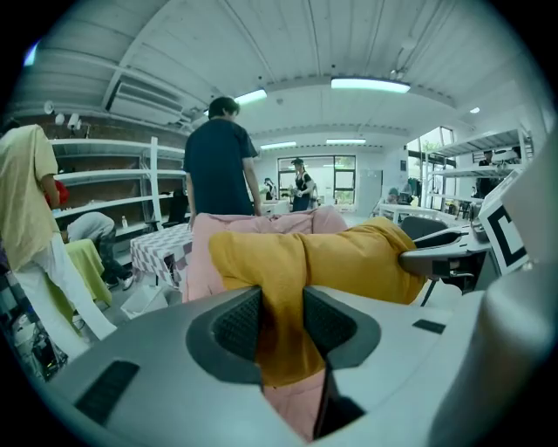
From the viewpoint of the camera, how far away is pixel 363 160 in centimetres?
444.8

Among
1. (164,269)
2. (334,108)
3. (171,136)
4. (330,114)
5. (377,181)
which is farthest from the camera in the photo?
(377,181)

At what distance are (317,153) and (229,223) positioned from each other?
5.238 m

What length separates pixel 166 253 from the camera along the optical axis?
687 mm

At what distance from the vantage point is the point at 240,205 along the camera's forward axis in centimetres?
76.8

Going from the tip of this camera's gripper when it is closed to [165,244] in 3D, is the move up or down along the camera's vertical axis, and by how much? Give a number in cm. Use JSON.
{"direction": "down", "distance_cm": 9.8}

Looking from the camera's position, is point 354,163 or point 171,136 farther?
point 354,163

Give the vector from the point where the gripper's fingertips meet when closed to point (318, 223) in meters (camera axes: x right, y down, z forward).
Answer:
(0.157, -0.043, 0.477)

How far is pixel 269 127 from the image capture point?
3.447 m

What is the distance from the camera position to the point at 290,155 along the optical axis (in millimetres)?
4897

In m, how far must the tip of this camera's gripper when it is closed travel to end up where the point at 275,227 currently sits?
0.423

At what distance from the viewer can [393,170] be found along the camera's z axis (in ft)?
13.823

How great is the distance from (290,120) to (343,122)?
58.86 inches

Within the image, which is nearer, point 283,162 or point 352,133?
point 352,133

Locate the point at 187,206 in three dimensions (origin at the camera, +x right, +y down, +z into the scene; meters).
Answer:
(-1.469, -0.233, 1.773)

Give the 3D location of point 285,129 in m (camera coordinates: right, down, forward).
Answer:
(0.097, -2.795, 3.540)

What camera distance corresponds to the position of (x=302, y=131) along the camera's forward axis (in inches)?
135.78

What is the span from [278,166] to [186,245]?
4877mm

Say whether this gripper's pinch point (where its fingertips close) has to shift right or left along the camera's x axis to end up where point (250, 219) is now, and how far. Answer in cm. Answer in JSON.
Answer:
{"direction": "left", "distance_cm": 13.9}

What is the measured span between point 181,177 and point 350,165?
18.138ft

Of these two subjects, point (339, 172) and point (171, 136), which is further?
point (339, 172)

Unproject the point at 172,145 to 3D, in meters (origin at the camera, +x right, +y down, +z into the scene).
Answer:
(-2.428, -1.683, 2.168)

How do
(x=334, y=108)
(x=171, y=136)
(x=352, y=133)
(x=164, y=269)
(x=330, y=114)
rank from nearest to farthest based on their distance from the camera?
(x=164, y=269) < (x=171, y=136) < (x=334, y=108) < (x=330, y=114) < (x=352, y=133)

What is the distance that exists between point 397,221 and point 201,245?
222.2 cm

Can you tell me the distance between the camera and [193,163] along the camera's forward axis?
0.664 metres

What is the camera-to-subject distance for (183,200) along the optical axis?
1.752m

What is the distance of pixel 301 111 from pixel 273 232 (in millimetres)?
3419
